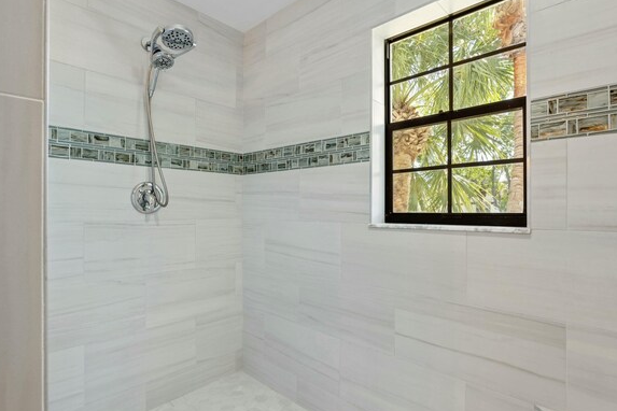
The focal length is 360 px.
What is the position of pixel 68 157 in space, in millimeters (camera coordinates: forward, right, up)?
(1639, -1133, 226)

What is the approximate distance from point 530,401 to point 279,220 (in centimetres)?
142

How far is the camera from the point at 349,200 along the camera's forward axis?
1797 millimetres

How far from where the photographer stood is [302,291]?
2.00 meters

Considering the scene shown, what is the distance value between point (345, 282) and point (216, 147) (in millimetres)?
1166

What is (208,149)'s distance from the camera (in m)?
2.20

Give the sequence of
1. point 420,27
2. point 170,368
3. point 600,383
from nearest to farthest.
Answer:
point 600,383, point 420,27, point 170,368

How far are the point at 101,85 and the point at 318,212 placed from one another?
128cm

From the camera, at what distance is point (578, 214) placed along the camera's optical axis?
119 cm

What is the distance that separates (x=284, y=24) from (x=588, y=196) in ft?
5.79

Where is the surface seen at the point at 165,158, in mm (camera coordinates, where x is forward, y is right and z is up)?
(1987, -812, 265)

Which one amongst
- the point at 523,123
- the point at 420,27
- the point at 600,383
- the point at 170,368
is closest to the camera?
the point at 600,383

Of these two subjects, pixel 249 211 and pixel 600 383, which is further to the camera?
pixel 249 211

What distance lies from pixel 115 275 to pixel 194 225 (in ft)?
1.66

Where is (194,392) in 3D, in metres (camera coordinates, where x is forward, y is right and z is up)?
(2.09, -0.68, -1.11)

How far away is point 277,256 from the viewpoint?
2.14 metres

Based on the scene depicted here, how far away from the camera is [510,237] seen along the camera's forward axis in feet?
4.35

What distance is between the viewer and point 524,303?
130 centimetres

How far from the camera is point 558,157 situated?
123 centimetres

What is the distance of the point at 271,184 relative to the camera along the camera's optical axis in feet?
7.19

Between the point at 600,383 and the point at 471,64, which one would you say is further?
the point at 471,64

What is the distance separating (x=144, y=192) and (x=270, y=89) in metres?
0.97

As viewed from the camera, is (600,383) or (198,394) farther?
(198,394)
